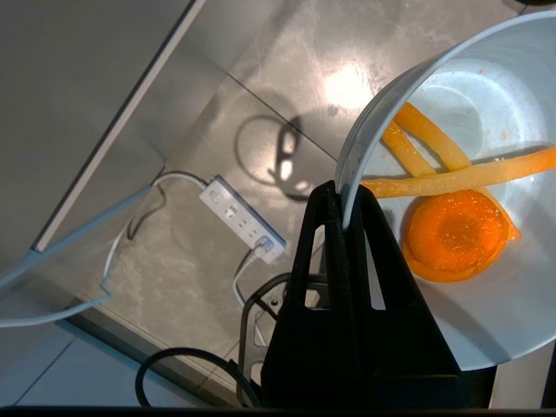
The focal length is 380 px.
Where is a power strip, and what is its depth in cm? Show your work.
Position in the image: (222, 198)
Opposite edges: (208, 185), (279, 256)
Span in pixels = √((279 - 208)² + (256 - 185)²) = 100 px
Actual span ≈ 21.2 cm
Depth = focal length · actual span / span in pixels = 380 · 21.2 / 100 = 80.6 cm
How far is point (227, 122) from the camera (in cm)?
76.8
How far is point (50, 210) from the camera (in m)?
0.338
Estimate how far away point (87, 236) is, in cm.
50.4
